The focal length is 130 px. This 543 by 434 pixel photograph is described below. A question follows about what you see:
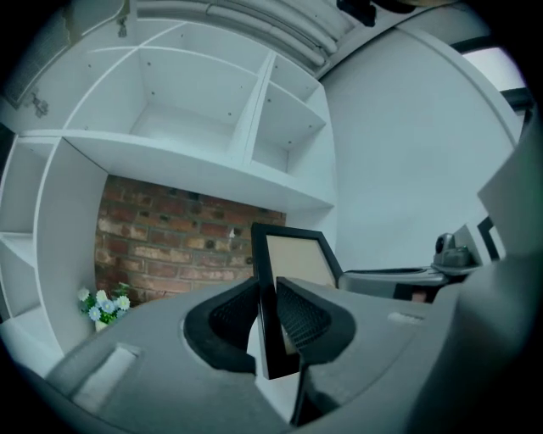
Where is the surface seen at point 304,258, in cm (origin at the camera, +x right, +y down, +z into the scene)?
(4.0, 5.2, 14.4)

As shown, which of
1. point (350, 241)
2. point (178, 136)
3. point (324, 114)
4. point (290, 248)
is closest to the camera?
point (290, 248)

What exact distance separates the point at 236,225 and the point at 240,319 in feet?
1.473

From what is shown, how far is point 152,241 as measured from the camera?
350 millimetres

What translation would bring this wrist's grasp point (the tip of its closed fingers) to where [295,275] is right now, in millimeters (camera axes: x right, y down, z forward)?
(20, 12, 21)

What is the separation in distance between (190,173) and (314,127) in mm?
466

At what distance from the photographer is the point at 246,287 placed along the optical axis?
0.091 meters

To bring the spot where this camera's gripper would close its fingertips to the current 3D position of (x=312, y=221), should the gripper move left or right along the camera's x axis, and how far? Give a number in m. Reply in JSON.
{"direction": "right", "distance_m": 0.138}

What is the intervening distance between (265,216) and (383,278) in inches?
20.32

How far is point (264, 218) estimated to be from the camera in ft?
1.894

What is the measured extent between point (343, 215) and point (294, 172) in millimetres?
364

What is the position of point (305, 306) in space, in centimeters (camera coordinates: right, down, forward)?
(2.2, 5.8, 7.0)

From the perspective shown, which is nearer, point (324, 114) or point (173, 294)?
point (173, 294)

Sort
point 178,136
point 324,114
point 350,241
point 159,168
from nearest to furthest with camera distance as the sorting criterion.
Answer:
point 159,168, point 178,136, point 324,114, point 350,241

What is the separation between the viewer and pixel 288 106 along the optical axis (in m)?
0.354

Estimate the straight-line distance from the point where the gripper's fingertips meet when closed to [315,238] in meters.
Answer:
0.080

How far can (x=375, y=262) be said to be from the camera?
1.479 feet

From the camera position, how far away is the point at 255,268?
0.406 feet

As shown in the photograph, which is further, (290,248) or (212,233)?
(212,233)

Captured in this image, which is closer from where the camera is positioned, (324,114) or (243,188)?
(243,188)

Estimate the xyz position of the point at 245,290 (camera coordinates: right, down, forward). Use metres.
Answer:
(-0.019, 0.057, 0.089)

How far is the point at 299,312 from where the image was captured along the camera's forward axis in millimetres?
75

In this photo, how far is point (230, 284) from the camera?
0.304 ft

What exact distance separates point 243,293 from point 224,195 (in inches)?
13.81

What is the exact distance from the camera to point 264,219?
1.892 ft

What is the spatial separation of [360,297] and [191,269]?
0.516m

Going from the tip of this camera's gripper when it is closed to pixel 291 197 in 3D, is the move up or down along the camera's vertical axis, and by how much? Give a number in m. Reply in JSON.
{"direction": "up", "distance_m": 0.102}
